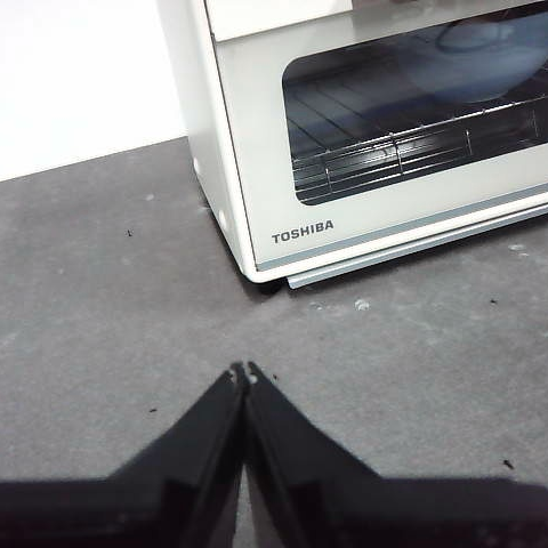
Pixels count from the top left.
Straight-line range from the fingertips to the bowl at column 491, row 51: 28.4 cm.
